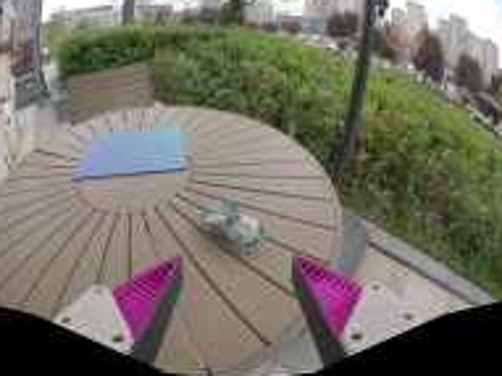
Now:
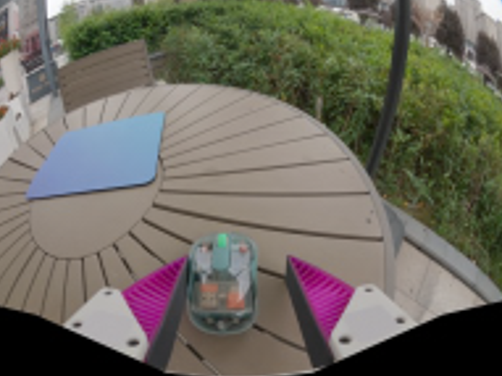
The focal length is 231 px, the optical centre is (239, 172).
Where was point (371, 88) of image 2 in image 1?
[339, 115]
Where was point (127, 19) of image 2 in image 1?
[118, 38]
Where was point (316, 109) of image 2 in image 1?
[289, 134]
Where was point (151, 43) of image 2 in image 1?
[137, 64]
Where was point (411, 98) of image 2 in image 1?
[375, 123]
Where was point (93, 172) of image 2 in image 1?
[136, 161]
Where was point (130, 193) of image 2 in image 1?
[170, 174]
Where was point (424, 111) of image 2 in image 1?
[387, 134]
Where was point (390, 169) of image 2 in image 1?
[355, 186]
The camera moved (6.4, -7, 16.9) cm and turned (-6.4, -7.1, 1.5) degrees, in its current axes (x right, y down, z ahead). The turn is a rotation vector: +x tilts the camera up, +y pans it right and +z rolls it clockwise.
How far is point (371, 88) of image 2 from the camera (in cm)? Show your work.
Same point in image 1: (339, 115)
Lens distortion: too large to triangulate
Depth ≈ 116.0 cm
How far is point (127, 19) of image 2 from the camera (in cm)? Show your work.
Same point in image 1: (118, 38)
Lens distortion: too large to triangulate
Depth ≈ 250.7 cm
